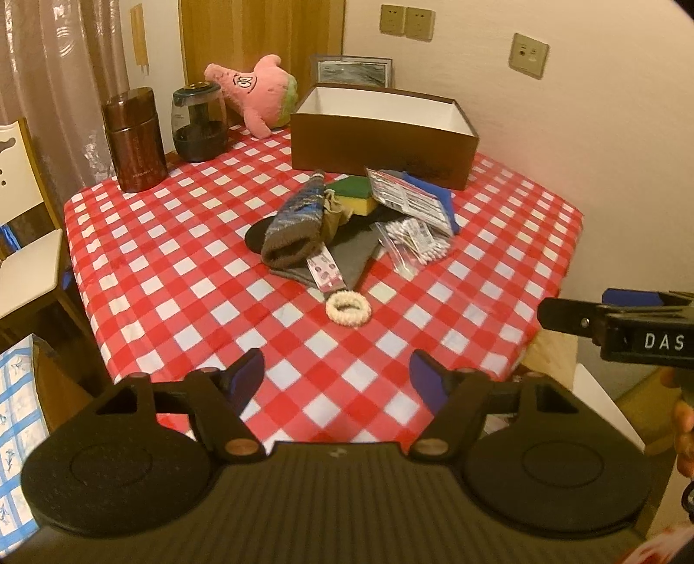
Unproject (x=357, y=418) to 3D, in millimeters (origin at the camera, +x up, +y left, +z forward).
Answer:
(-134, -19, 288)

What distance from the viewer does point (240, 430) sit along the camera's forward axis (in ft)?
0.22

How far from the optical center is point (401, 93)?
0.66 m

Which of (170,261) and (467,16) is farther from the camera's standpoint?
(467,16)

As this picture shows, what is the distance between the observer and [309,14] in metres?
0.66

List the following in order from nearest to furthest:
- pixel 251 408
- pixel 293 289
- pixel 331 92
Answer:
pixel 251 408
pixel 293 289
pixel 331 92

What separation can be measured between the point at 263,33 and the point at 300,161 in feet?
1.34

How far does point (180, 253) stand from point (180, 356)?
0.17m

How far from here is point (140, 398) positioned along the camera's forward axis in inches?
2.82

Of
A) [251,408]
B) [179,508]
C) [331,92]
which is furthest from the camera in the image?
[331,92]

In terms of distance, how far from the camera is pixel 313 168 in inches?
23.14

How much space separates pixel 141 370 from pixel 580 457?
0.37m

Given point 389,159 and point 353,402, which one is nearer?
point 353,402

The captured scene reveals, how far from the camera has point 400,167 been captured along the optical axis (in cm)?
56.3

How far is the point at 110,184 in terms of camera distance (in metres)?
0.55

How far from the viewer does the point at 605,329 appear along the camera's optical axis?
4.62 inches

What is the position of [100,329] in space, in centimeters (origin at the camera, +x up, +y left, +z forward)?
(-6.5, 29.8, 32.4)

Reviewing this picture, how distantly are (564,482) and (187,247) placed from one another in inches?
19.04

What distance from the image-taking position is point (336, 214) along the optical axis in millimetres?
392

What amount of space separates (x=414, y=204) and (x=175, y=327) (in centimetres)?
36.2

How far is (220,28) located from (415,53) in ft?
1.61

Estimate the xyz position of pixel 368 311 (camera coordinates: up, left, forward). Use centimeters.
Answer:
(-3.8, -3.5, 36.1)
